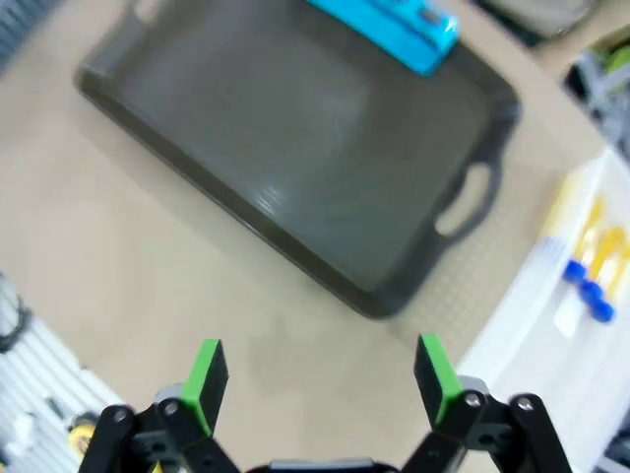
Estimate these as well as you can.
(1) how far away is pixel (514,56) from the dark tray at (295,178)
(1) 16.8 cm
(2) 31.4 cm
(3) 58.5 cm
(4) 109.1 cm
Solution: 2
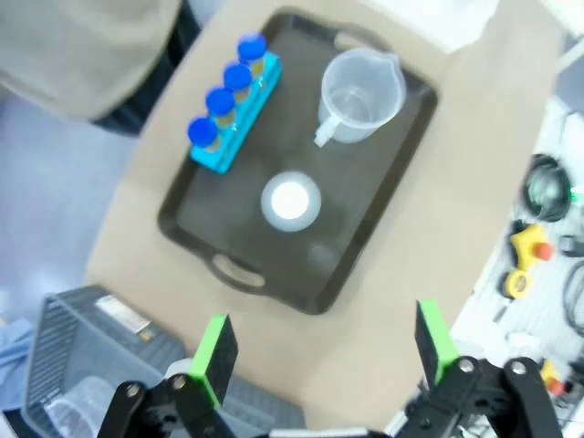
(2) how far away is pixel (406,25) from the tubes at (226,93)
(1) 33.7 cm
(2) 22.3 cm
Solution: 1
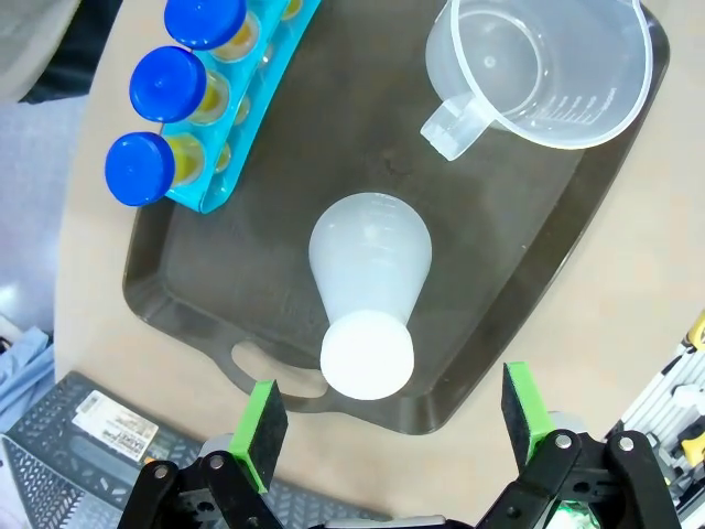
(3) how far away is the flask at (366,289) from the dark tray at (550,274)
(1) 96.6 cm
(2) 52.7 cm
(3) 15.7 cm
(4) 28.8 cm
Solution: 3
